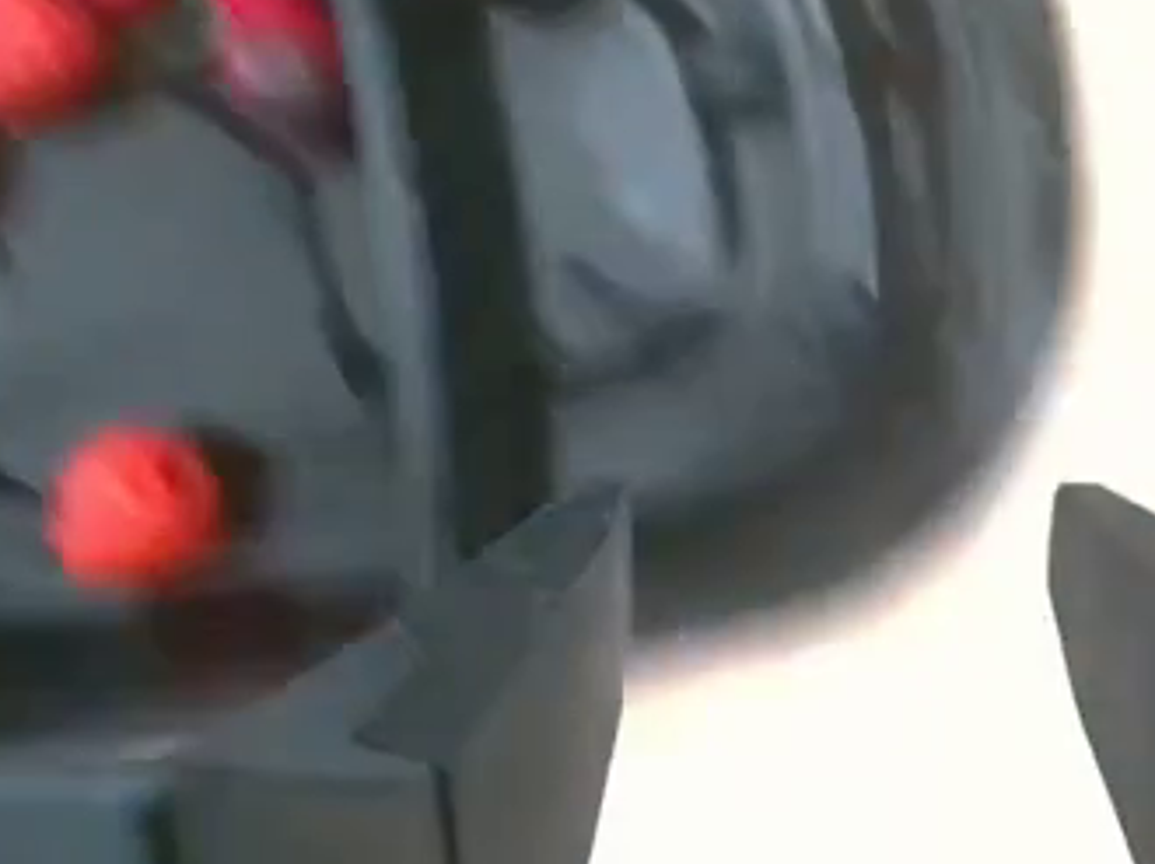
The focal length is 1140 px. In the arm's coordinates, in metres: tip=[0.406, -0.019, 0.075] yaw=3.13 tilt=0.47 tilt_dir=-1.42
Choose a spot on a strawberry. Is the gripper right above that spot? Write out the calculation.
Strawberry: pixel (15, 26)
Where the gripper would land: (842, 552)
Offset right in the picture ≈ -0.132 m
Offset up in the picture ≈ 0.082 m
Picture right, in the arm's axes = (cos(yaw), sin(yaw)) = (cos(3.13), sin(3.13)) = (-1.000, 0.012)
Picture up, in the arm's axes = (-sin(yaw), cos(yaw)) = (-0.012, -1.000)
Move = offset right × picture right + offset up × picture up = -0.132 × (-1.000, 0.012) + 0.082 × (-0.012, -1.000) = (0.131, -0.084) m
New position = tip + move = (0.406, -0.019) + (0.131, -0.084) = (0.537, -0.103) m
Length of the move = √(0.131² + (-0.084)²) = 0.156 m
Lined up (within 0.02 m)? 0.156 ≥ 0.02, so no
